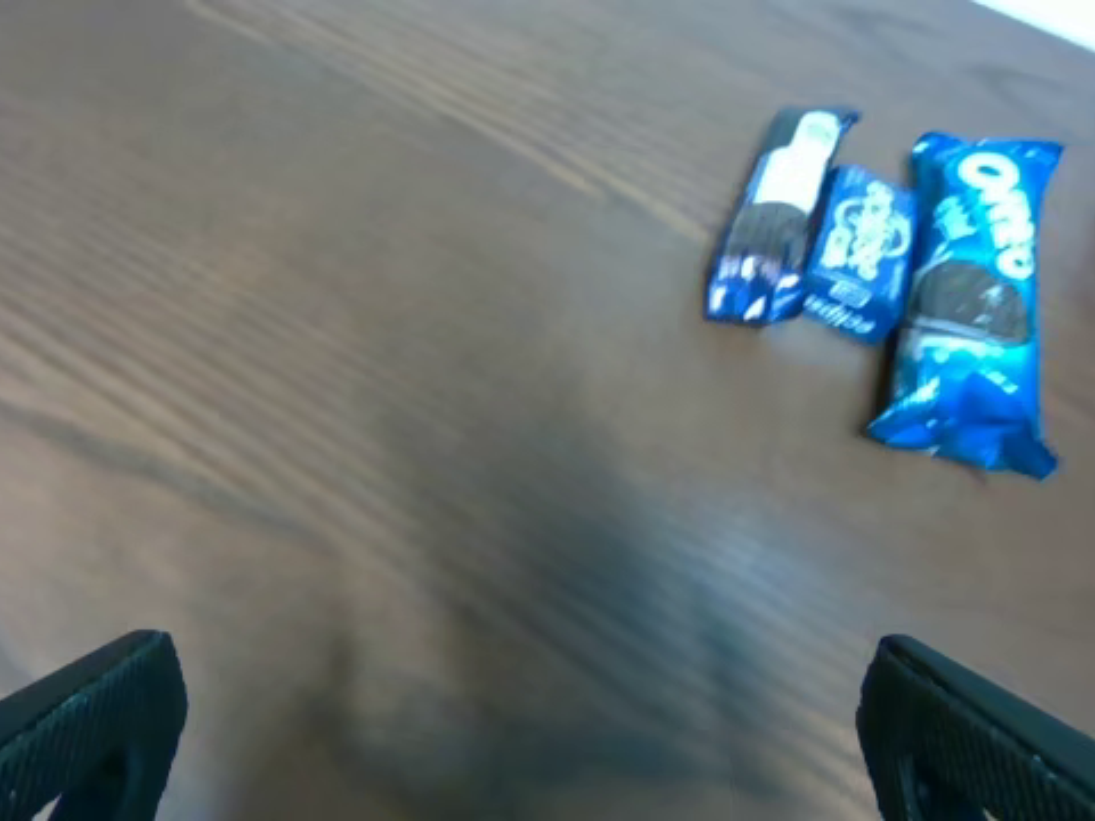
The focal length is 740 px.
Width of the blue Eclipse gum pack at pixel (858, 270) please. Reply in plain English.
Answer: Width-wise, the blue Eclipse gum pack at pixel (858, 270) comes in at 3.7 centimeters.
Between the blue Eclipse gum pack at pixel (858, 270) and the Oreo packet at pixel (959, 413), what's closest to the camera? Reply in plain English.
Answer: Measured from the camera, the closer of the blue Eclipse gum pack at pixel (858, 270) and the Oreo packet at pixel (959, 413) is the Oreo packet.
